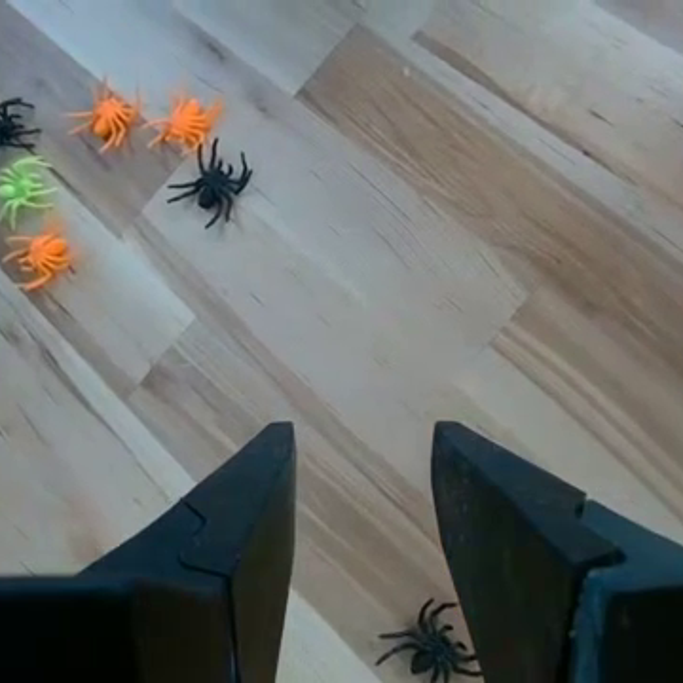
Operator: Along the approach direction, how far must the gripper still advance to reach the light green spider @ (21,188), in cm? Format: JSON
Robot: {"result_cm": 17.6}
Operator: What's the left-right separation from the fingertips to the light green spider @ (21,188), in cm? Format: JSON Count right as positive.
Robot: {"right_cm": -13.8}
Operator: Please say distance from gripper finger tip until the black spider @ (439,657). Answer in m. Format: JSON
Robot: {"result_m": 0.122}
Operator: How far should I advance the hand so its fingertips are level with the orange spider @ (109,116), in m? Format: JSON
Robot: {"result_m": 0.181}
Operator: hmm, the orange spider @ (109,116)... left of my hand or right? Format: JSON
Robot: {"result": "left"}
